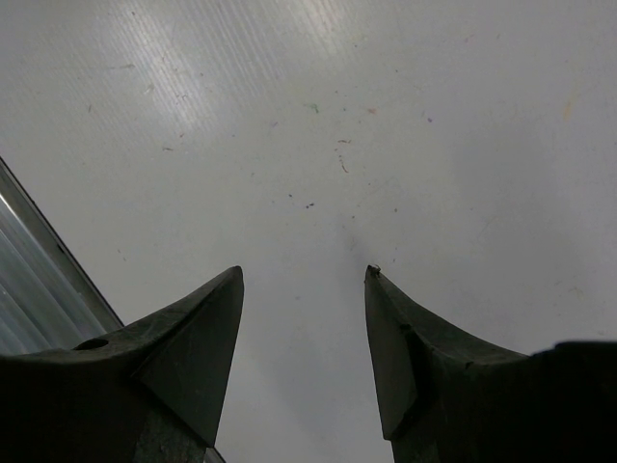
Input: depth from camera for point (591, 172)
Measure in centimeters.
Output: 27.3 cm
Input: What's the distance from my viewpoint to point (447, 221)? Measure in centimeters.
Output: 28.3 cm
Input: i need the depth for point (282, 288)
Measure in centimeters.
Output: 29.8 cm
